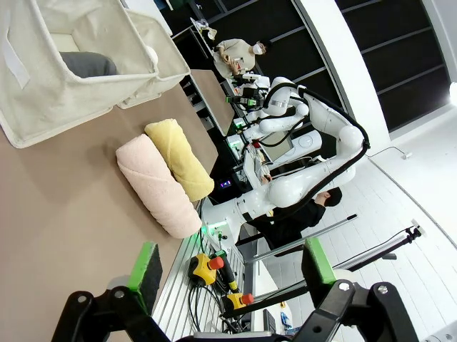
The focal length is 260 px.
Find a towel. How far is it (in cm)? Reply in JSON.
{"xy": [141, 164], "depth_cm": 43.3}
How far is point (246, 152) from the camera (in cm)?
235.6
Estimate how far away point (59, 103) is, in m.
0.239
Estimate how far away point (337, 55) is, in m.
3.859
